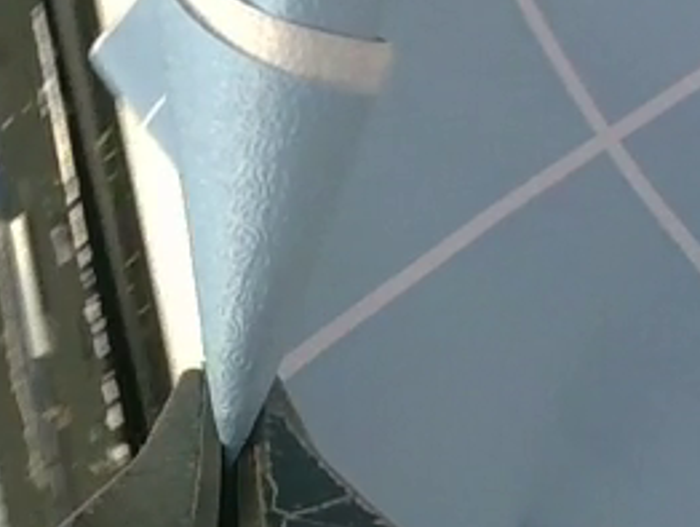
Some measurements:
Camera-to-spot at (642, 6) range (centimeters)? 23.1 centimeters, roughly.
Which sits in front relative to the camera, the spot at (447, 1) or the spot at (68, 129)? Going with the spot at (447, 1).
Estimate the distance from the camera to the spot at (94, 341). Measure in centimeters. The spot at (94, 341) sits about 47.1 centimeters away.
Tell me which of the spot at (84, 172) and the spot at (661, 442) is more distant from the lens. The spot at (84, 172) is the farther one.
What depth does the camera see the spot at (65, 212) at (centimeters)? Depth: 48.1 centimeters.
